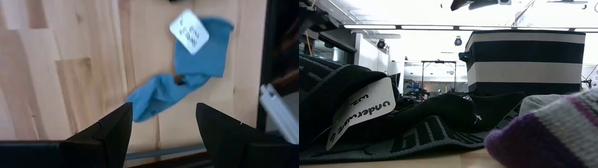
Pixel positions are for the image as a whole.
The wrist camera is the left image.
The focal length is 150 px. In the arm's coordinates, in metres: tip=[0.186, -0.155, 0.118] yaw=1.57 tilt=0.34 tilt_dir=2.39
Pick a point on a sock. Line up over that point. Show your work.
Sock: at (184, 79)
Spot straight below the gripper: (139, 89)
Error right in the image ≈ 0.069 m
Error up in the image ≈ 0.015 m
Image right, in the arm's axes = (cos(yaw), sin(yaw)) = (cos(1.57), sin(1.57)) = (0.001, 1.000)
Image up, in the arm's axes = (-sin(yaw), cos(yaw)) = (-1.000, 0.001)
Move = error right × image right + error up × image up = 0.069 × (0.001, 1.000) + 0.015 × (-1.000, 0.001) = (-0.015, 0.069) m
New position = tip + move = (0.186, -0.155) + (-0.015, 0.069) = (0.171, -0.086) m
Distance to move = √((-0.015)² + 0.069²) = 0.071 m
Lined up before moving (within 0.02 m)? 0.071 ≥ 0.02, so no
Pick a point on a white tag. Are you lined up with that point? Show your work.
White tag: at (189, 32)
Spot straight below the gripper: (139, 89)
Error right in the image ≈ 0.068 m
Error up in the image ≈ 0.083 m
Image right, in the arm's axes = (cos(yaw), sin(yaw)) = (cos(1.57), sin(1.57)) = (0.001, 1.000)
Image up, in the arm's axes = (-sin(yaw), cos(yaw)) = (-1.000, 0.001)
Move = error right × image right + error up × image up = 0.068 × (0.001, 1.000) + 0.083 × (-1.000, 0.001) = (-0.083, 0.068) m
New position = tip + move = (0.186, -0.155) + (-0.083, 0.068) = (0.103, -0.087) m
Distance to move = √((-0.083)² + 0.068²) = 0.107 m
Lined up (within 0.02 m)? 0.107 ≥ 0.02, so no
